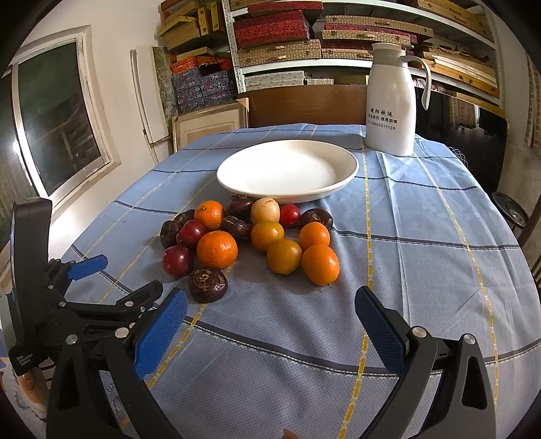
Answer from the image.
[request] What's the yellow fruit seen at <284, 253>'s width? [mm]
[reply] A grasp on the yellow fruit seen at <284, 253> requires a jaw opening of about 35 mm.
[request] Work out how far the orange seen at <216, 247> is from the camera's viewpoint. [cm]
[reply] The depth of the orange seen at <216, 247> is 21.6 cm.
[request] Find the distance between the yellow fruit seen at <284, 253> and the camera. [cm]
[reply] The z-distance from the camera to the yellow fruit seen at <284, 253> is 20.4 cm.
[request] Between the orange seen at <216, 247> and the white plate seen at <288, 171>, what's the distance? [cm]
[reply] The distance from the orange seen at <216, 247> to the white plate seen at <288, 171> is 23.9 cm.
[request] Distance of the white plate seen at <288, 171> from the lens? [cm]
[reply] In camera coordinates, the white plate seen at <288, 171> has a depth of 39.4 cm.
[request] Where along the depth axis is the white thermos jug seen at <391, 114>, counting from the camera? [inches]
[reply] The camera sees the white thermos jug seen at <391, 114> at a depth of 14.7 in.
